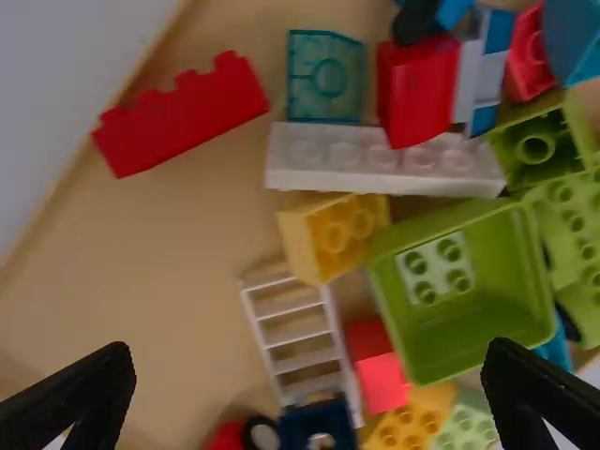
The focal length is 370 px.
**Question:** Suppose a hand presses on the camera-view left side of the red toothed brick near (183, 117) and shoves it sideways; will the red toothed brick near (183, 117) go away from the gripper or toward the gripper?
**Answer:** toward the gripper

**Question:** To slide the red toothed brick near (183, 117) horizontally in the image until it touches the green box-shaped block near (468, 290), which way does the red toothed brick near (183, 117) move, left or right?
**Answer:** right

**Question:** Would choosing the yellow brick near (327, 238) be an error if the request was for whichever of the yellow brick near (327, 238) and the green box-shaped block near (468, 290) is further right in the image?
**Answer:** yes

**Question:** If the screen darkens row by row starting at the top, which of the yellow brick near (327, 238) or the red toothed brick near (183, 117) goes dark first?
**Answer:** the red toothed brick

